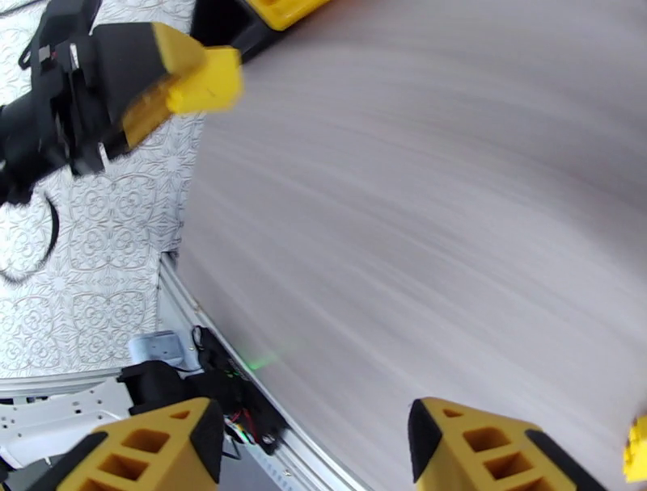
measured depth of the point at column 453, row 368	21.1 cm
distance from camera to the point at column 201, row 455	7.2 cm
more remote of the point at column 102, row 69 and the point at column 327, row 178	The point at column 327, row 178
camera depth of the point at column 461, row 116	20.1 cm
measured depth of the point at column 297, row 231	31.8 cm
